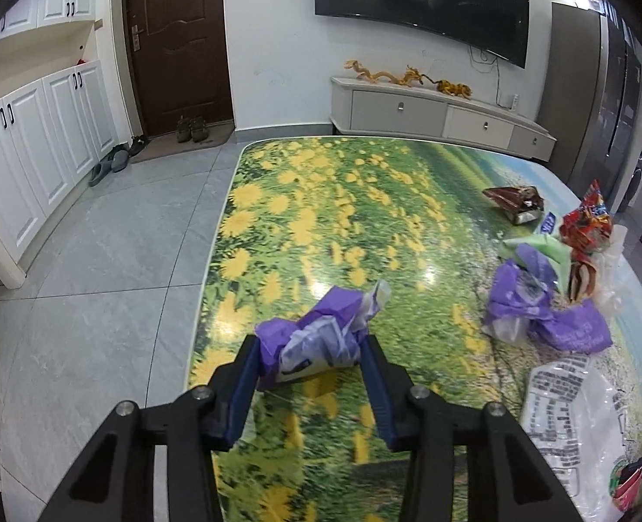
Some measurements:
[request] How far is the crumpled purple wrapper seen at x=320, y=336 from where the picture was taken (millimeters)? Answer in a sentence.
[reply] The depth of the crumpled purple wrapper seen at x=320, y=336 is 109 mm.
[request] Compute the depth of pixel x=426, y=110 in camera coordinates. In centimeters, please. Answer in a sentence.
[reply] In this image, the depth of pixel x=426, y=110 is roughly 126.9 cm.
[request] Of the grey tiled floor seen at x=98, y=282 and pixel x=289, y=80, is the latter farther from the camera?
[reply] yes
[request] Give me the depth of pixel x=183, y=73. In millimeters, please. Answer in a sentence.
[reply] Seen from the camera, pixel x=183, y=73 lies at a depth of 1556 mm.
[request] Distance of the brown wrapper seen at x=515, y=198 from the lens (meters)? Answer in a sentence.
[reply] The depth of the brown wrapper seen at x=515, y=198 is 0.217 m.
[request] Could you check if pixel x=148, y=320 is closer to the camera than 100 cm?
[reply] yes
